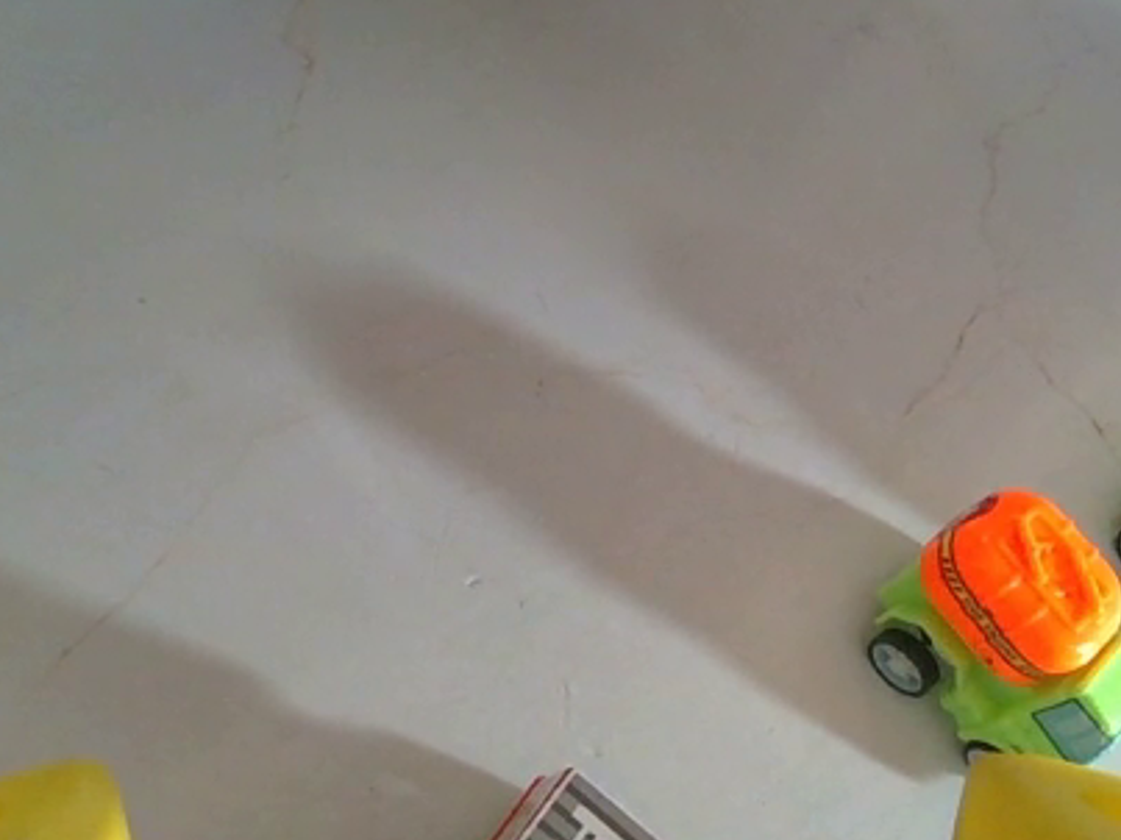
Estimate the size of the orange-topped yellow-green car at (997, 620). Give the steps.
Physical size ≈ 4.1 cm
Endpoints: (924, 547), (1114, 738)
Apparent size = √((1114 - 924)² + (738 - 547)²) = 269 px
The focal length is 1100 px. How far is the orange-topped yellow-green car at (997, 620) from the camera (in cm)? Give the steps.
Depth = focal length · physical size / apparent size = 1100 · 4.1 / 269 = 16.8 cm
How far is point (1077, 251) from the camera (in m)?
0.255
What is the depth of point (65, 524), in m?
0.189
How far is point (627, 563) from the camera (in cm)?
20.3
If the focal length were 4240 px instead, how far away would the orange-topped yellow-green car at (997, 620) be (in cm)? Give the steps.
Depth = focal length · physical size / apparent size = 4240 · 4.1 / 269 = 64.6 cm
